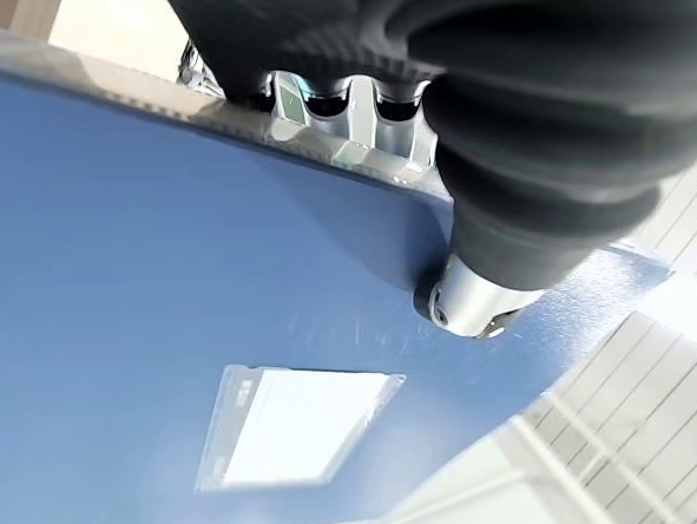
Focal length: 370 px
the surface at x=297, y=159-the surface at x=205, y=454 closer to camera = The surface at x=297, y=159.
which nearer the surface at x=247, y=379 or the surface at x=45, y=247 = The surface at x=45, y=247.
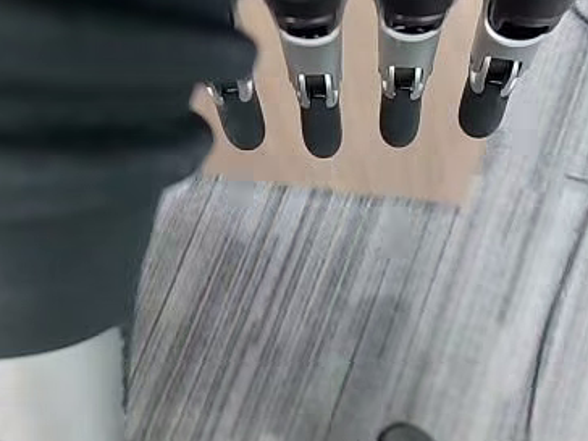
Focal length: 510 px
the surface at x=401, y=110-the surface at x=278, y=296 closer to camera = The surface at x=401, y=110.
